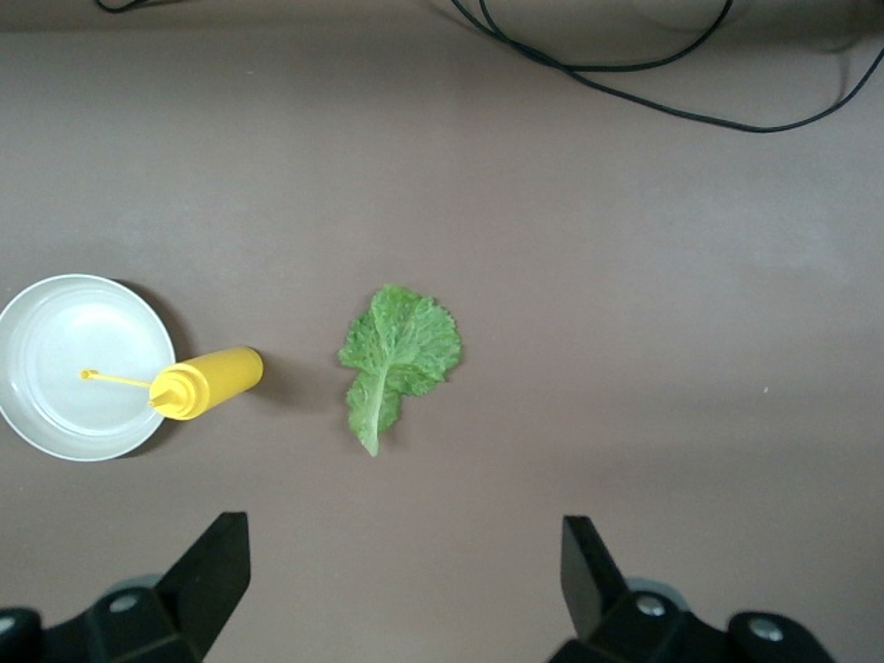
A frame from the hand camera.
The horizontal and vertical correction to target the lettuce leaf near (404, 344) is 0.03 m to the left and 0.00 m up.
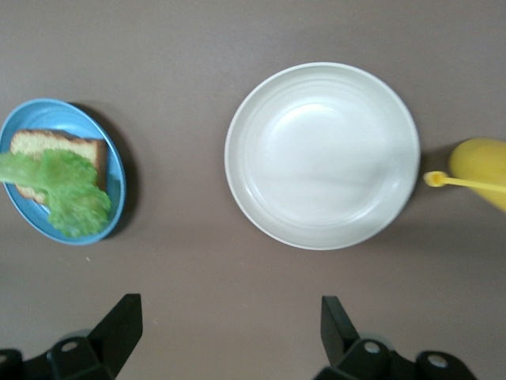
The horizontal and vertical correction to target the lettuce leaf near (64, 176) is 0.23 m to the left and 0.05 m up.
